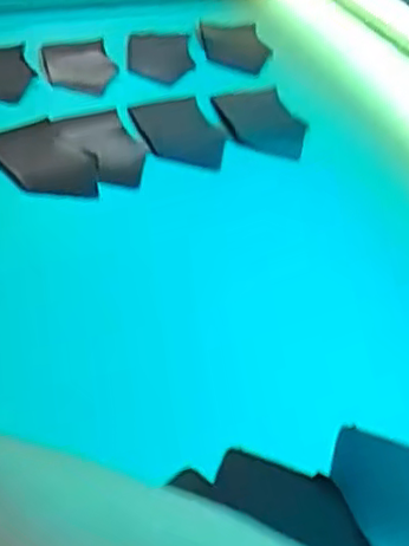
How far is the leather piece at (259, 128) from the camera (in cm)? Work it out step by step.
Endpoints: (211, 103), (306, 124)
Physical span ≈ 9.7 cm
Apparent span = √((306 - 211)² + (124 - 103)²) = 97 px
Focal length ≈ 760 px
Distance from the camera = focal length × physical span / apparent span = 760 × 9.7 / 97 = 76.0 cm
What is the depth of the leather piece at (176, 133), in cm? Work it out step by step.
Endpoints: (129, 114), (225, 136)
Physical span ≈ 9.5 cm
Apparent span = √((225 - 129)² + (136 - 114)²) = 98 px
Distance from the camera = focal length × physical span / apparent span = 760 × 9.5 / 98 = 73.7 cm
